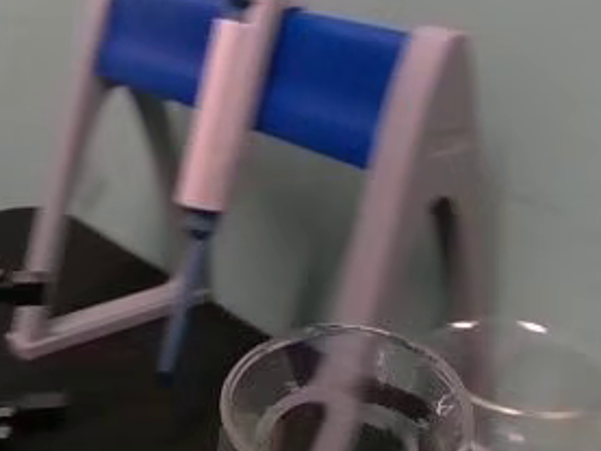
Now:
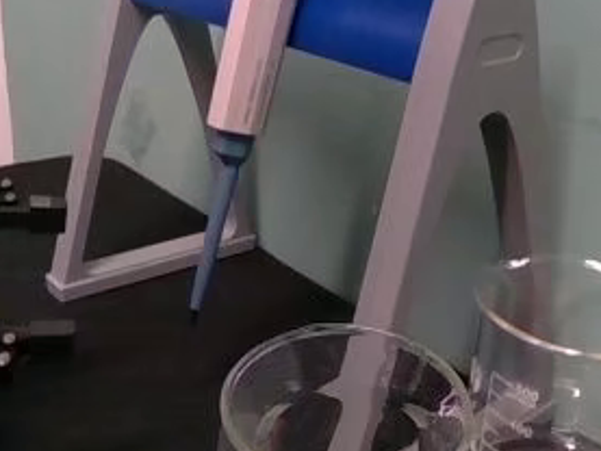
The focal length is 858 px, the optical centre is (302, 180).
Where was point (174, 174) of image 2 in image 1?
[127, 228]
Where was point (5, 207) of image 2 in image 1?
out of view
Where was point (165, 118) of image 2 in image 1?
[118, 176]
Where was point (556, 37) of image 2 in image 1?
[493, 121]
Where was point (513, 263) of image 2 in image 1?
[458, 325]
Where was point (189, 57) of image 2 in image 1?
[147, 126]
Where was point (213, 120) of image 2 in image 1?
[186, 197]
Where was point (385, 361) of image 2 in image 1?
moved
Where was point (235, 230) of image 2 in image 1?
[190, 285]
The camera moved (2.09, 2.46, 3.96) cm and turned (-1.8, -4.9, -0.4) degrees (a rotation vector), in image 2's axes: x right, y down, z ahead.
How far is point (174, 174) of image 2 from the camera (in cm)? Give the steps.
In image 1: (127, 228)
Lens distortion: small
Corrected for the turn = (127, 228) rotated by (1.8, 4.9, 0.4) degrees = (202, 200)
Shift in x = 202 - 174 = 28 px
Pixels from centre = 202 - 302 = -100 px
Depth = (focal length · move right - pixels from centre · move ahead) / shift = (858 · 2.09 - (-100) · 3.96) / 28 = (1793.22 - (-396)) / 28 = 2189.22 / 28 = 78.2 cm
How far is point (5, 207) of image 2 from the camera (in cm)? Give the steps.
In image 1: out of view, so can't triangulate
Depth by eye ≈ 40.4 cm
